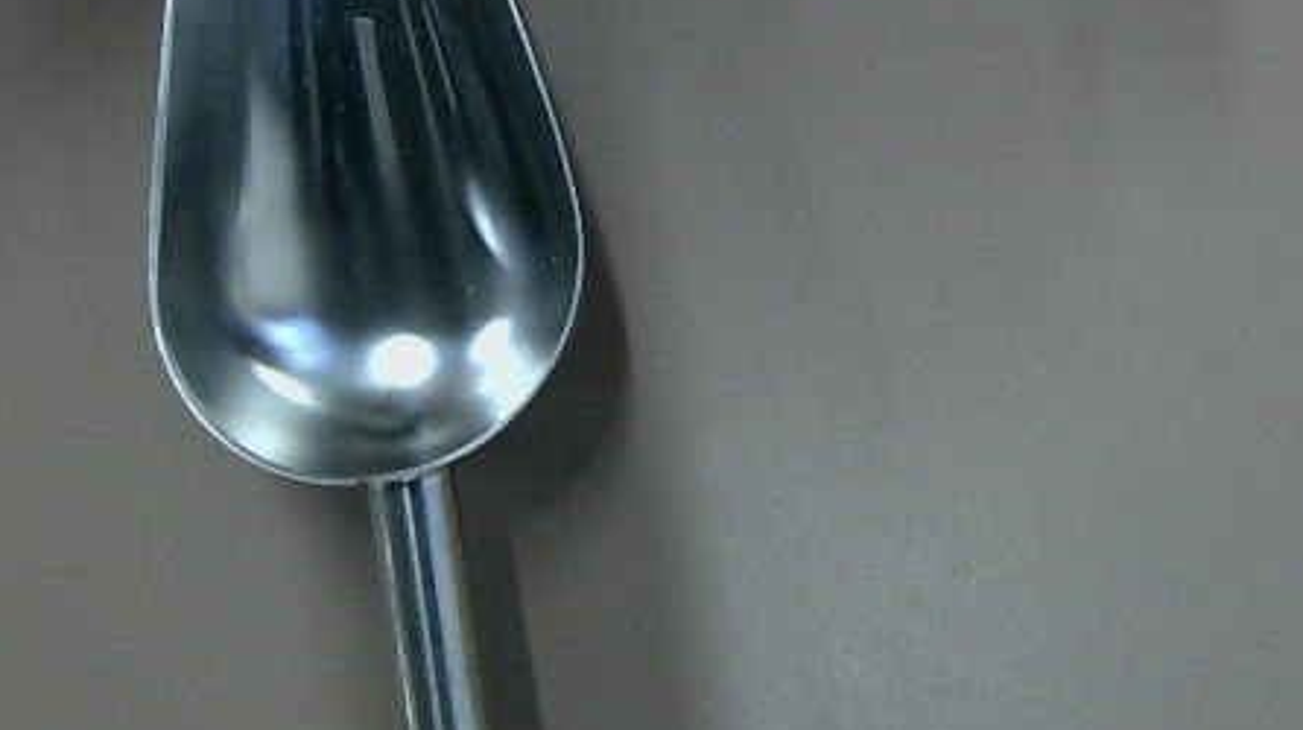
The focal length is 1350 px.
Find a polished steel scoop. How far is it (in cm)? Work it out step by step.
Pixel: (366, 237)
Endpoints: (170, 376), (541, 388)
Apparent span = √((541 - 170)² + (388 - 376)²) = 371 px
True span ≈ 8.3 cm
Distance from the camera = focal length × true span / apparent span = 1350 × 8.3 / 371 = 30.2 cm
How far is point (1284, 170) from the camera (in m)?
0.339
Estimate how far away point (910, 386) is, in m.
0.344
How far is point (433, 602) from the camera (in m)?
0.299
